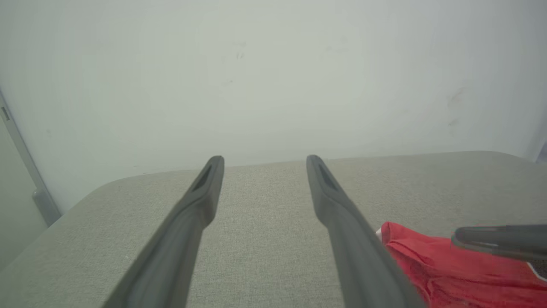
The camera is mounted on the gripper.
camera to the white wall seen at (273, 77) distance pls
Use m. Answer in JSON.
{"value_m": 0.619}
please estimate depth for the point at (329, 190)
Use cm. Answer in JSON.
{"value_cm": 8.1}
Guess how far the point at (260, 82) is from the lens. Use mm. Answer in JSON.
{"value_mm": 622}
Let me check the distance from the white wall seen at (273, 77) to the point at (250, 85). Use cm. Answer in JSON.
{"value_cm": 7.3}
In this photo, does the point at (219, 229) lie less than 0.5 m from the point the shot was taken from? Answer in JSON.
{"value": true}
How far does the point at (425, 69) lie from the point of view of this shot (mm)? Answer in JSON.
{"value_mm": 652}
